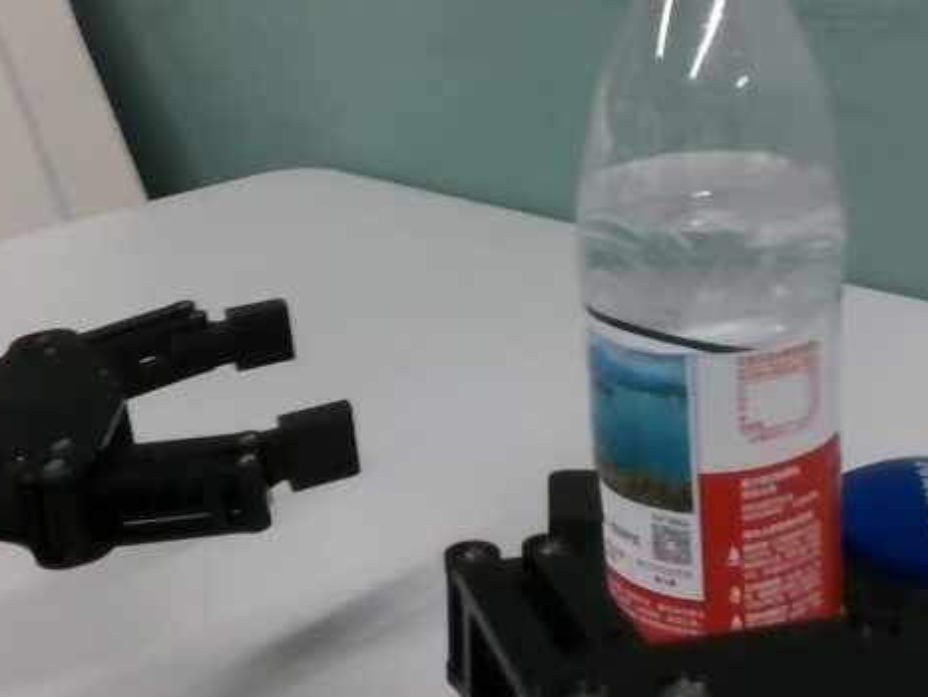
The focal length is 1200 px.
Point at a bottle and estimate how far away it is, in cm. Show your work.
Position in the image: (709, 192)
Edge pixels: (579, 252), (846, 234)
Size in pixels = sqrt((846 - 579)^2 + (252 - 234)^2) = 268 px
Actual size: about 6.3 cm
Distance = focal length * actual size / size in pixels = 1200 * 6.3 / 268 = 28.2 cm
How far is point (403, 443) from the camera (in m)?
0.515
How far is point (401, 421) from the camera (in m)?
0.534
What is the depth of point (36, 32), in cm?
106.3
